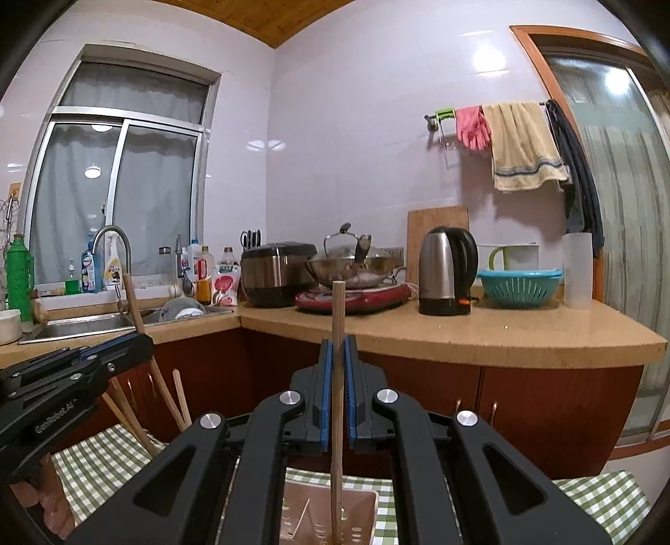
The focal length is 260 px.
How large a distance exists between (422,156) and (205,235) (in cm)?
115.1

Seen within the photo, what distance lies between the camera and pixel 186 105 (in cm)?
121.7

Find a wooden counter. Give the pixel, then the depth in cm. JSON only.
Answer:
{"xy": [460, 331], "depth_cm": 46.0}

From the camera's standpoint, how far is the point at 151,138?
1.08 metres

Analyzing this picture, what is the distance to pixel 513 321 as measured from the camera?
18.58 inches

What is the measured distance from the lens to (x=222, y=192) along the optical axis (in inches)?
52.15

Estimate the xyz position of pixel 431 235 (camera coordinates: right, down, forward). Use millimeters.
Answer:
(252, -125, 643)

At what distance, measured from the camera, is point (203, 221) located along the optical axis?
1.24 metres

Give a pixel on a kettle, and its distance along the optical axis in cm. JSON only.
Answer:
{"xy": [446, 272], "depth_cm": 60.9}

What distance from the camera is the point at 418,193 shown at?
98.1cm

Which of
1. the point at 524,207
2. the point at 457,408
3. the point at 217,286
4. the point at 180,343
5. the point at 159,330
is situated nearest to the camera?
the point at 457,408

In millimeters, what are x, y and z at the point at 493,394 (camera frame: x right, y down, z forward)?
(282, 201, 368)

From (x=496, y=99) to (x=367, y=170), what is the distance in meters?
0.70

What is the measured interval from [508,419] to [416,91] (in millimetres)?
1276

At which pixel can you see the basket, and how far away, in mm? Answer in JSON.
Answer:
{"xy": [359, 502], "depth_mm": 155}

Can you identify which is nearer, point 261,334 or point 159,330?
point 159,330

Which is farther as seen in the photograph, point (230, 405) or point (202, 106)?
point (202, 106)

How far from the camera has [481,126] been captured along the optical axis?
68.7cm

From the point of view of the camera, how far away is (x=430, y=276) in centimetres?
64.3

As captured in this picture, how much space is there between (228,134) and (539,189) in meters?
1.66

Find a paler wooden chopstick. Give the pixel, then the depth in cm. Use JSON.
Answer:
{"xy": [337, 318], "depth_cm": 11.7}
